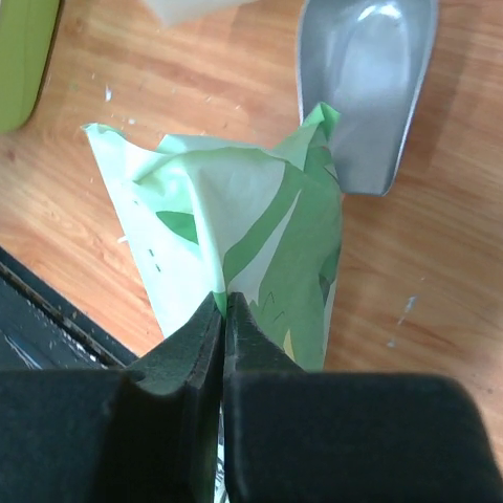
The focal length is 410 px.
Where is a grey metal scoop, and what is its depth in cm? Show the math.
Location: (365, 49)
Edge pixels: (299, 97), (418, 97)
Size in pixels = 418 - 299 = 119 px
Actual size ~ 7.5 cm
Depth = focal length * actual size / size in pixels = 410 * 7.5 / 119 = 25.8 cm
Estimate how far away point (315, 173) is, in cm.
20.1
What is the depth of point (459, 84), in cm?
25.1
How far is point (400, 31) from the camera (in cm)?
25.2
